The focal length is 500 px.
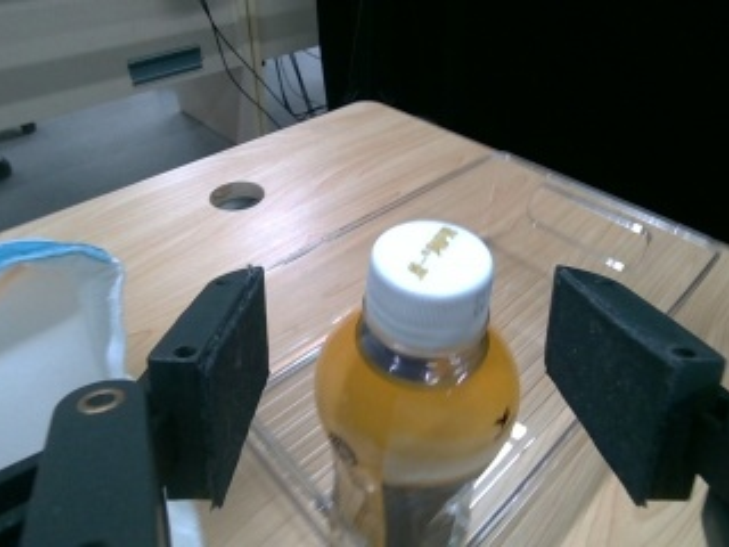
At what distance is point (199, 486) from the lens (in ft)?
0.239

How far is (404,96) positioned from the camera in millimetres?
1567

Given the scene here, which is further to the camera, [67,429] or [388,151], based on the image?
[388,151]

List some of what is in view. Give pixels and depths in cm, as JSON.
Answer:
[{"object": "tray wall", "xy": [611, 229], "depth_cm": 38.8}, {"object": "bottle", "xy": [418, 377], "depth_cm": 12.0}]

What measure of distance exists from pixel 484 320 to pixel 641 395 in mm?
46

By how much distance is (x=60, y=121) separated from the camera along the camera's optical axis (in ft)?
6.334

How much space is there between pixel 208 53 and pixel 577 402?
1581mm

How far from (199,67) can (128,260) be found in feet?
4.093

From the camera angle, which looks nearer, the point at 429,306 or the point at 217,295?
the point at 217,295

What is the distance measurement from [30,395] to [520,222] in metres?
0.370

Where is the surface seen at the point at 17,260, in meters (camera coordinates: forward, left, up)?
(0.144, 0.103, 0.004)

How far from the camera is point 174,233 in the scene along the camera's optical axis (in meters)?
0.415

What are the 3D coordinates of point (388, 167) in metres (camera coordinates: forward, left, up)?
(0.501, -0.024, 0.107)

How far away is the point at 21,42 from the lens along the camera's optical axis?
1.115m

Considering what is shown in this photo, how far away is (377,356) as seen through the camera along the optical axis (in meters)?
0.123

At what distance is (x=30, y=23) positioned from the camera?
1108 mm

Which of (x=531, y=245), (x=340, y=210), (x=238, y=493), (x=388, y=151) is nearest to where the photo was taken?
(x=238, y=493)

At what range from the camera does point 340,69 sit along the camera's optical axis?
1445 mm
